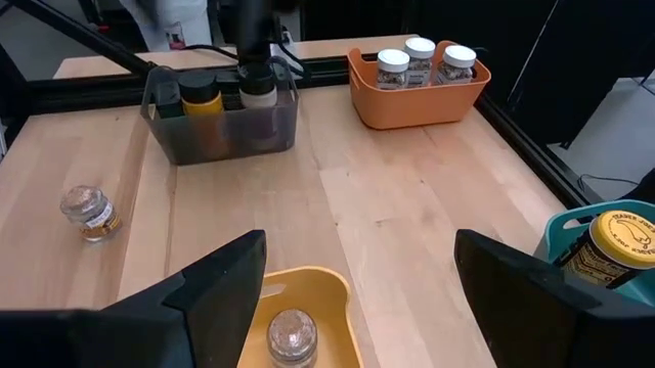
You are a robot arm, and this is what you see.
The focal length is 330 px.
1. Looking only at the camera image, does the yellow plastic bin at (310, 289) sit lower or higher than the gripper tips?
Lower
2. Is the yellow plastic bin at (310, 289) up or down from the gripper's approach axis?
Down
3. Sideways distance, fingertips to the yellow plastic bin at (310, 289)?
Left: 2.7 centimetres
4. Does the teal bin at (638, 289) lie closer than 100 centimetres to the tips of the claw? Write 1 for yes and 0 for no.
1
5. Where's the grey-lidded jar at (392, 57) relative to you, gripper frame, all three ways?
Right: 7.6 centimetres, up: 6.0 centimetres, forward: 40.3 centimetres
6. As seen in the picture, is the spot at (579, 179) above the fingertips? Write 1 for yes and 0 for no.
1
